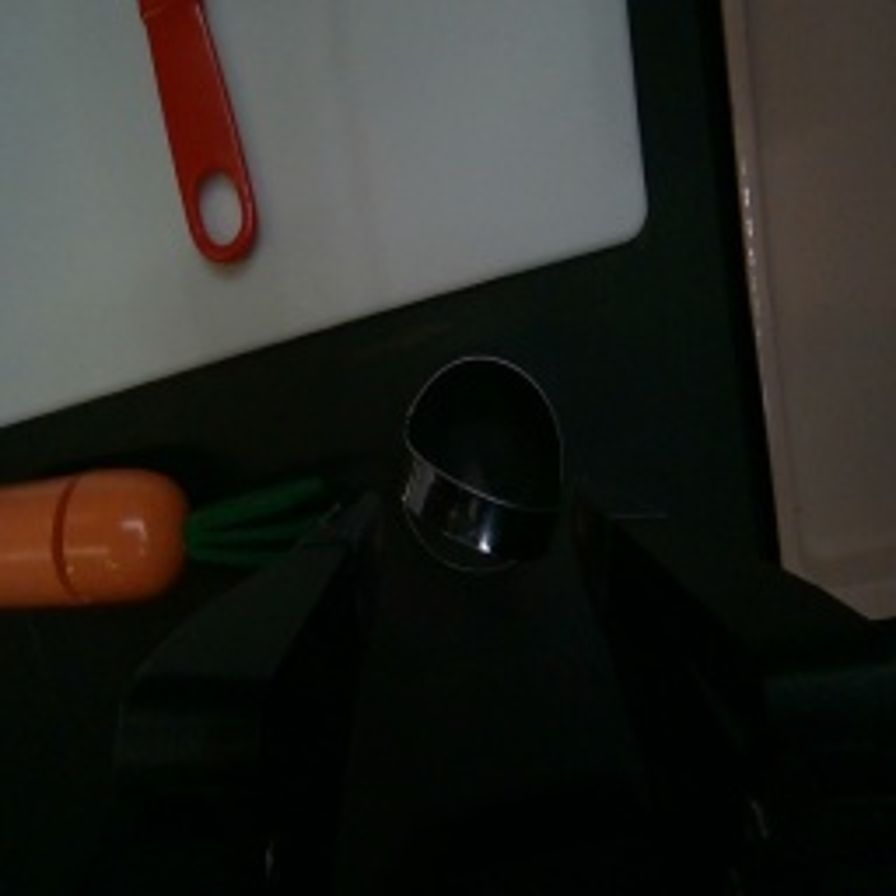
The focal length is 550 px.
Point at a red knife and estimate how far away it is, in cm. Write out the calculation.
Position in the image: (201, 141)
Edge pixels: (170, 136), (235, 121)
Size in the image = √((235 - 170)² + (136 - 121)²) = 67 px
Real size ≈ 2.4 cm
Distance = focal length · real size / size in the image = 550 · 2.4 / 67 = 19.7 cm
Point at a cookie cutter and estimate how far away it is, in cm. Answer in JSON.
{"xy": [481, 467], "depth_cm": 20.9}
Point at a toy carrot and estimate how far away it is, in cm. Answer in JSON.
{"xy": [85, 533], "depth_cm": 18.3}
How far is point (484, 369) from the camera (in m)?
0.204
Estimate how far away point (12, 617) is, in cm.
21.9
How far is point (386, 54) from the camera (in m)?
0.185
